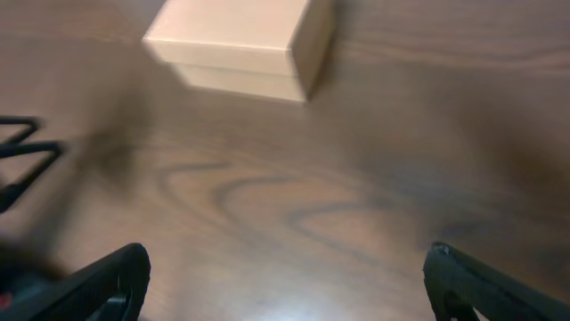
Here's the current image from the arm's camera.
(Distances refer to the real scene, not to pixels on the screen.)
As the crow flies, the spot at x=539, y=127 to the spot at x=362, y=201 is 19 cm.
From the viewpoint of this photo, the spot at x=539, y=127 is 29 cm away.
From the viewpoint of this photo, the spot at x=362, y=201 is 31 cm away.
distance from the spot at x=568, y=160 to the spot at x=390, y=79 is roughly 19 cm
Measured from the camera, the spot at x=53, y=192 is 43 cm away.
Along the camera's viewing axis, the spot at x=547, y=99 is 30 cm out.
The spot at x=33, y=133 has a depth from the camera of 36 cm.
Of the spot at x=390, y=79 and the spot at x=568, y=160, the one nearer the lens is the spot at x=568, y=160.
